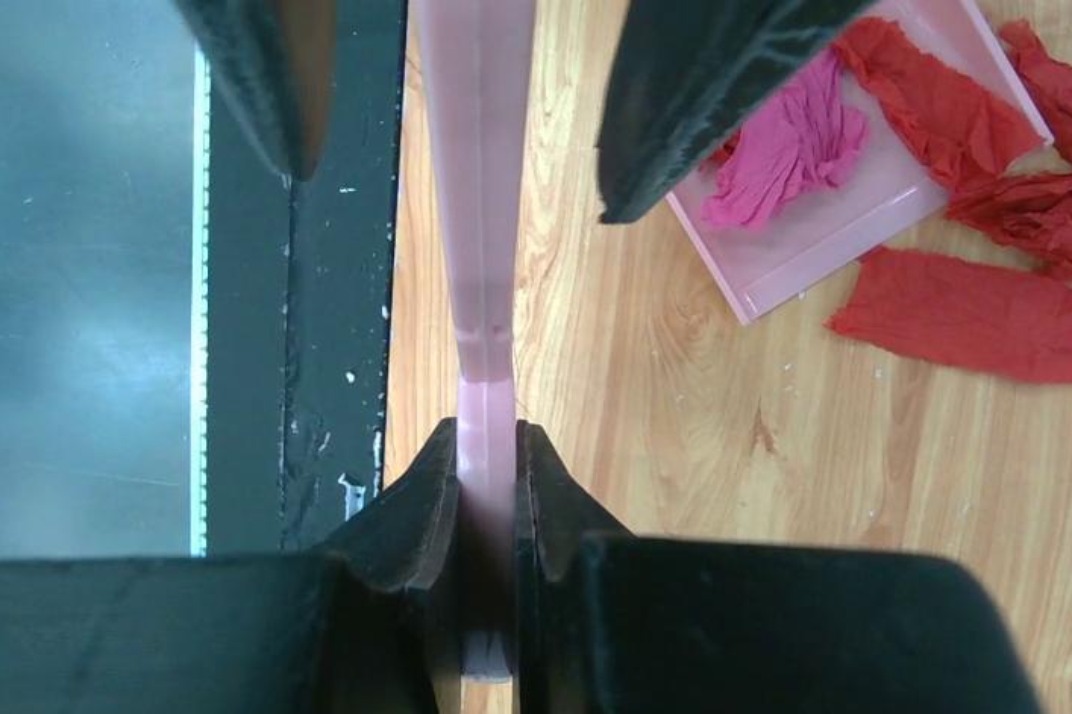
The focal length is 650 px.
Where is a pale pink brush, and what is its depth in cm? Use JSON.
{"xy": [478, 31], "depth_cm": 5.9}
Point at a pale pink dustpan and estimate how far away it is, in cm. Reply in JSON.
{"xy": [769, 261], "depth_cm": 31.4}
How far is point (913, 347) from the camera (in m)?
0.301
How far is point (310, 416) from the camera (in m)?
0.386
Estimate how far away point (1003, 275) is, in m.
0.287
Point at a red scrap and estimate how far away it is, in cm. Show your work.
Location: (951, 311)
Opposite edges: (960, 368), (981, 265)
Size in pixels = √((981 - 960)² + (368 - 265)²) = 105 px
Actual size ≈ 4.7 cm
Distance = focal length × actual size / size in pixels = 650 × 4.7 / 105 = 29.1 cm
